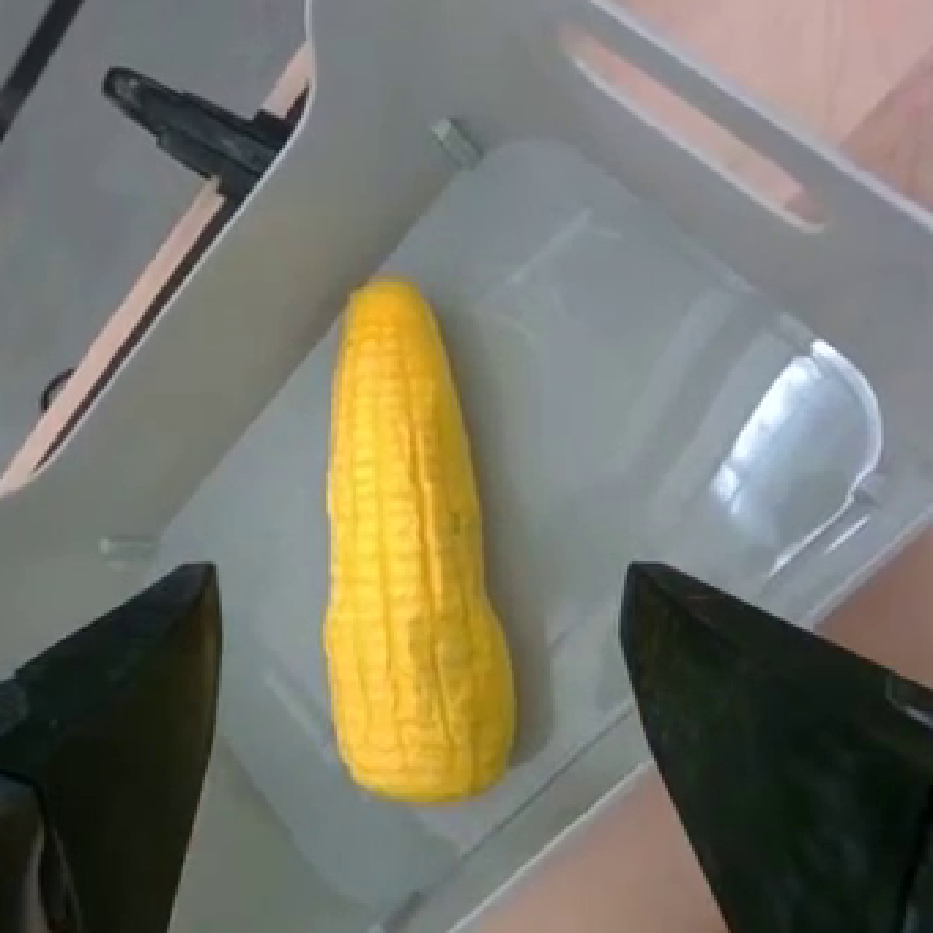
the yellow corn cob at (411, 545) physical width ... 3.7 cm.
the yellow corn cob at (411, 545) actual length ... 12.3 cm.
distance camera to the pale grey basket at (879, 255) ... 13.2 cm.
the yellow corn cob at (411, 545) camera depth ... 19.7 cm.
